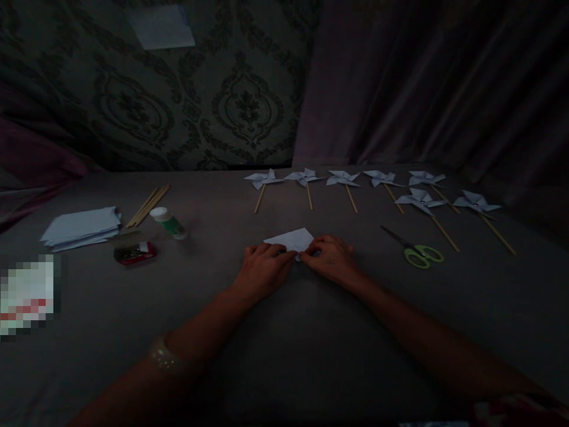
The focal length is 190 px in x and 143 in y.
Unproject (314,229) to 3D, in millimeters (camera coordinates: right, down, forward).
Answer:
(66, 48, 421)

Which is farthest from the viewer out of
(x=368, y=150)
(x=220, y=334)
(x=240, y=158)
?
(x=240, y=158)

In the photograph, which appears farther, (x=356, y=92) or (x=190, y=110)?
(x=190, y=110)

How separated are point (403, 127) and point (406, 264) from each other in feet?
1.86

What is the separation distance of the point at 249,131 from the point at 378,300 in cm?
72.6

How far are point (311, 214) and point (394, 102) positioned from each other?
0.47 meters

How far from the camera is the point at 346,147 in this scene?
25.55 inches

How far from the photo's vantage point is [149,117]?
0.62 meters

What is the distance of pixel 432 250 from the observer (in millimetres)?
380

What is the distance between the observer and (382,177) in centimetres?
59.3

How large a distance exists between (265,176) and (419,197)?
437 millimetres

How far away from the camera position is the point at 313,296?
0.30 meters

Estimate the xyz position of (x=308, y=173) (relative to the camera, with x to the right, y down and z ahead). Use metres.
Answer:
(0.077, -0.167, 0.605)

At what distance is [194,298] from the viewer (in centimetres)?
27.3

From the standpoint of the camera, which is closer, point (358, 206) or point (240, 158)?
point (358, 206)

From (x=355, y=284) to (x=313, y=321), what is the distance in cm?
9.6

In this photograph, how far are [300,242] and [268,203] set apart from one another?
0.560 ft

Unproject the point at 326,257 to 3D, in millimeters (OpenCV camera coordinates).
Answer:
(68, 95, 304)

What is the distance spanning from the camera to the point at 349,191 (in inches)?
21.47

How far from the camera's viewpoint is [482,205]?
50.2cm

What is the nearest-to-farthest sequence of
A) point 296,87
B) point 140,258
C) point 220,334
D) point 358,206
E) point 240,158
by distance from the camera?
1. point 220,334
2. point 140,258
3. point 358,206
4. point 296,87
5. point 240,158

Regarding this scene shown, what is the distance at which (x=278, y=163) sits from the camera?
2.590 ft

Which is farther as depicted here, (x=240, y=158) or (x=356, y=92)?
(x=240, y=158)
